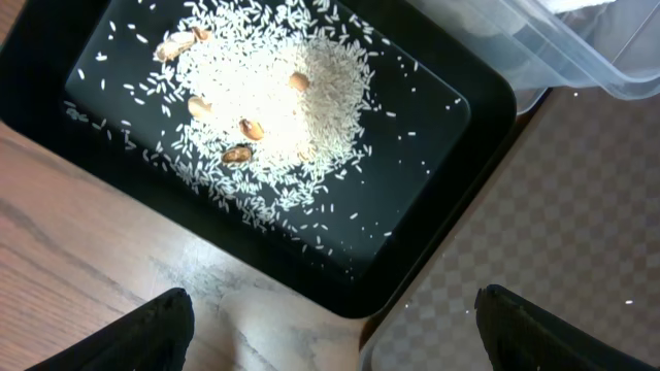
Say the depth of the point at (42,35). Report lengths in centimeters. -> About 19.0 centimeters
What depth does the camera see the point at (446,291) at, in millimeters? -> About 272 millimeters
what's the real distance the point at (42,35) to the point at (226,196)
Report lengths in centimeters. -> About 14.0 centimeters
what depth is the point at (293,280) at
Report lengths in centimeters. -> About 22.8 centimeters
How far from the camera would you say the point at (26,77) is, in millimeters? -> About 197 millimeters
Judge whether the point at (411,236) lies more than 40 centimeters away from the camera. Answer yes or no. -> No
